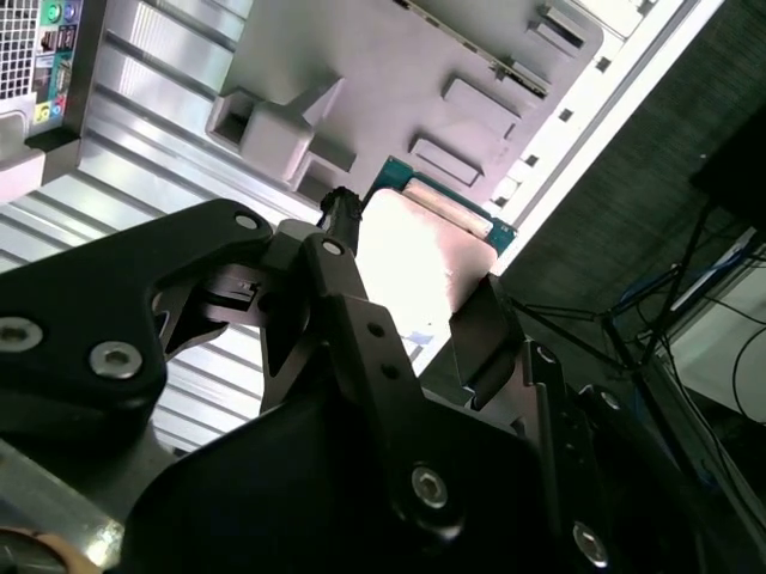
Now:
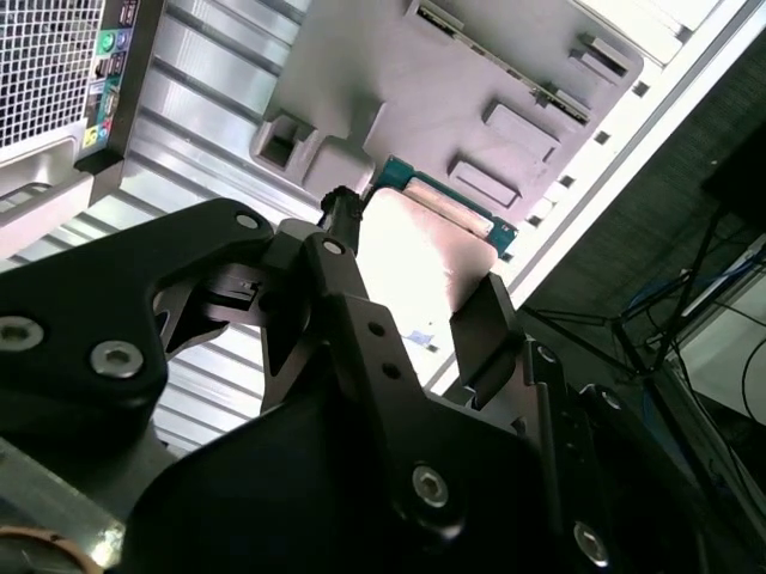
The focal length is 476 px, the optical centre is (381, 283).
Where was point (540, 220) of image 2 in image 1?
[505, 201]
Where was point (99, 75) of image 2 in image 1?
[47, 48]
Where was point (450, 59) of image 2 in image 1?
[407, 32]
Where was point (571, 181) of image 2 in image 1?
[535, 160]
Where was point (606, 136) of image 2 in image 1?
[569, 113]
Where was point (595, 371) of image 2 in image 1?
[587, 367]
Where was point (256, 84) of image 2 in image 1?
[212, 60]
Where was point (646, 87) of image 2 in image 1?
[608, 62]
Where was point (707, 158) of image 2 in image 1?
[696, 151]
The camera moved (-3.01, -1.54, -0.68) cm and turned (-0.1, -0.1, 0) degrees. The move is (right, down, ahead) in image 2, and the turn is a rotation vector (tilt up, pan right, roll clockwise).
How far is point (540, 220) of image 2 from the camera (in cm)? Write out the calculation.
Match in image 1: (505, 201)
Lens distortion: small
Without the rotation = (505, 201) rotated by (0.1, 0.1, 0) degrees = (506, 200)
Parallax in x = 506 - 540 = -34 px
Pixels from centre = 506 - 381 = 125 px
Depth = (focal length × move right - pixels from centre × move ahead) / parallax = (476 × (-3.01) - 125 × (-0.68)) / (-34) = (-1432.76 - (-85)) / (-34) = -1347.76 / (-34) = 39.6 cm
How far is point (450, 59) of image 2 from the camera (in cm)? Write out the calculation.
Match in image 1: (407, 32)
Lens distortion: small
Without the rotation = (407, 32) rotated by (0.1, 0.1, 0) degrees = (408, 31)
Parallax in x = 408 - 450 = -42 px
Pixels from centre = 408 - 381 = 27 px
Depth = (focal length × move right - pixels from centre × move ahead) / parallax = (476 × (-3.01) - 27 × (-0.68)) / (-42) = (-1432.76 - (-18.36)) / (-42) = -1414.4 / (-42) = 33.7 cm
